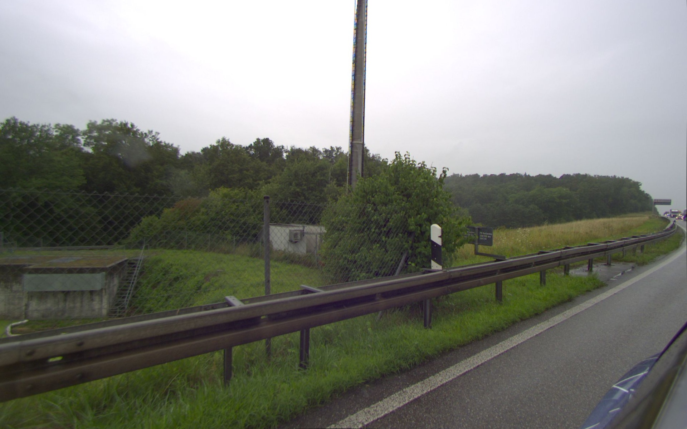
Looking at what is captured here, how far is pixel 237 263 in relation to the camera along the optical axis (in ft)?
89.5

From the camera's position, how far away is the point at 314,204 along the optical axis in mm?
41855

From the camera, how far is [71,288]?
72.0 ft

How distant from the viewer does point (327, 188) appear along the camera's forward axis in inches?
1655

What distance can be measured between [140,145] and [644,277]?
68.7m

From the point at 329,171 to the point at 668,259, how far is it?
34978 millimetres

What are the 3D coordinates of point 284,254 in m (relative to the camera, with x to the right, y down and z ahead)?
(-4.49, 3.49, 29.12)

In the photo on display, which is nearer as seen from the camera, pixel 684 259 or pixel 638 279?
pixel 638 279

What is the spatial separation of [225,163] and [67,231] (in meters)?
26.5

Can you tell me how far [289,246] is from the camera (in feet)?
112

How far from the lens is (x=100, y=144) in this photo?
57.4 m

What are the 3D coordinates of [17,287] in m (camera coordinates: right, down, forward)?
(-20.63, 4.76, 22.82)

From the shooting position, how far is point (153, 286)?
84.9ft

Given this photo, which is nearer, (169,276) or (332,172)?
(169,276)

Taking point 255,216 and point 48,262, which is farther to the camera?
point 255,216

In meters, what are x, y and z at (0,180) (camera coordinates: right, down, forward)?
(-44.66, -3.83, 46.81)

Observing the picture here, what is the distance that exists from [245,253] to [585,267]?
84.0 ft

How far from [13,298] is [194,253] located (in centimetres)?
1153

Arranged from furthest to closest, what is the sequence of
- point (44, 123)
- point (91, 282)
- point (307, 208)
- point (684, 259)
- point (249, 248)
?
point (44, 123) > point (307, 208) > point (249, 248) > point (91, 282) > point (684, 259)

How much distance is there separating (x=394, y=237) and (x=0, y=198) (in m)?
54.7

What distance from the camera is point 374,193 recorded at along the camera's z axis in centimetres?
646

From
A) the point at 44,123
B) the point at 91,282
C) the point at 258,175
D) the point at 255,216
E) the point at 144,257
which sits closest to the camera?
the point at 91,282

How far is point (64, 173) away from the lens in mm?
49794
